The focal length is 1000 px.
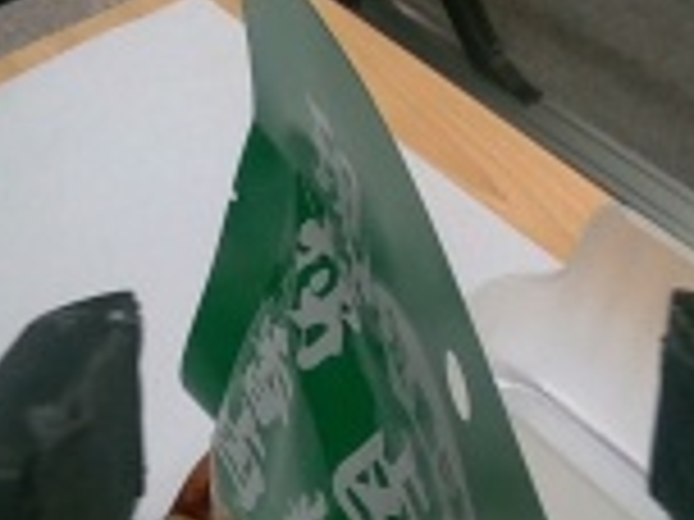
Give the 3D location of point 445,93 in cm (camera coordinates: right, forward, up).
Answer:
(4.8, 50.2, 8.2)

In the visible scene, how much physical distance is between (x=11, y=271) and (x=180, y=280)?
69mm

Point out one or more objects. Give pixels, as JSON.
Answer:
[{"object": "pouch", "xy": [390, 517]}]

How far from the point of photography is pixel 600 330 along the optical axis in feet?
1.077

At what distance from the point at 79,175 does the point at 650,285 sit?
0.823 ft

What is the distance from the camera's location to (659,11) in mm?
1621

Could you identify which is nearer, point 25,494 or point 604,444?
point 25,494

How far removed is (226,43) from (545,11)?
47.95 inches

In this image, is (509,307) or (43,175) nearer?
(509,307)

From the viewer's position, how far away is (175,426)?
0.355 m

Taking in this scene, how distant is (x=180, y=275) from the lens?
399 millimetres

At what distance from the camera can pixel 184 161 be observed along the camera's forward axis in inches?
17.42

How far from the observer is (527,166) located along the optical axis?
46.9 centimetres

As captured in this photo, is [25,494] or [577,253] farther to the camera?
[577,253]

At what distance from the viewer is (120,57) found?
1.603 feet

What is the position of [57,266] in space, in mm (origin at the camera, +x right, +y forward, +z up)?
(-118, 401, -3)

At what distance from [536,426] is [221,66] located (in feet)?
0.794

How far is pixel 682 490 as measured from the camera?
0.301ft
